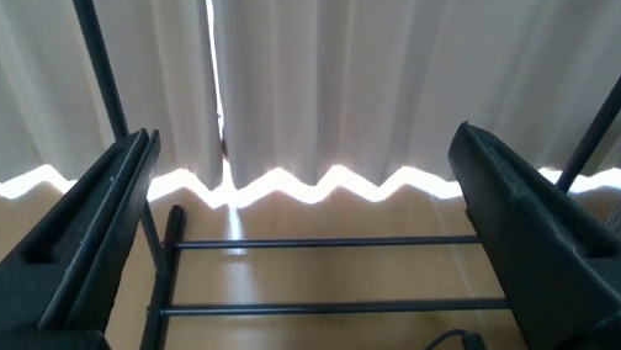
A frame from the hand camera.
| more distant: point column 216, row 10 or point column 175, row 293 | point column 175, row 293 |
| point column 46, row 19 vs point column 301, row 134 closest | point column 46, row 19 |
| point column 332, row 226 observed depth | 983 millimeters |
| point column 535, row 63 camera distance | 856 millimeters |
| camera-to-point column 261, row 132 distance | 936 millimeters |
| estimated 3D distance, point column 46, row 19 to point column 175, row 293 | 604 millimeters |
